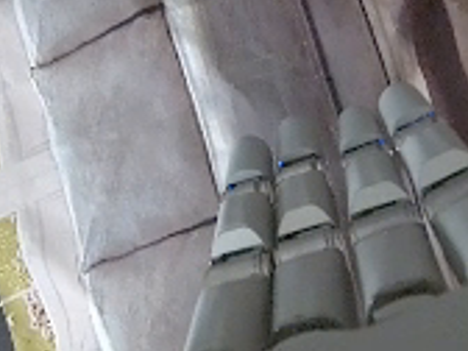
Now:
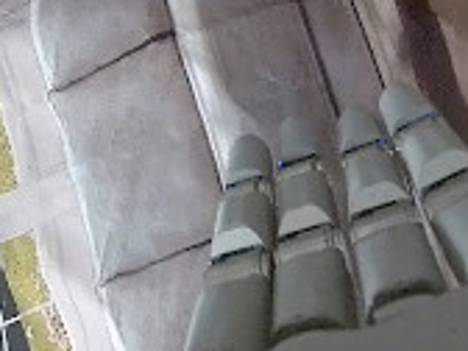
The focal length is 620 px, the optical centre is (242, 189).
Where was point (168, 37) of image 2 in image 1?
[156, 11]
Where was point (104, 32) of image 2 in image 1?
[90, 5]
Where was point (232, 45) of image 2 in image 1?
[223, 20]
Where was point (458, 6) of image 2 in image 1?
out of view
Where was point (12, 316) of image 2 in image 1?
out of view
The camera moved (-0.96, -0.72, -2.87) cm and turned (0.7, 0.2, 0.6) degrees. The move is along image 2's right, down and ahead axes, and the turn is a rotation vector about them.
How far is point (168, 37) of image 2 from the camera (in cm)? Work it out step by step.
In image 1: (156, 11)
Lens distortion: small, but non-square pixels can throw off triangulation
Estimated depth ≈ 58.9 cm
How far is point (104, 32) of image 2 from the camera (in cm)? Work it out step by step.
In image 1: (90, 5)
Lens distortion: small, but non-square pixels can throw off triangulation
Estimated depth ≈ 60.6 cm
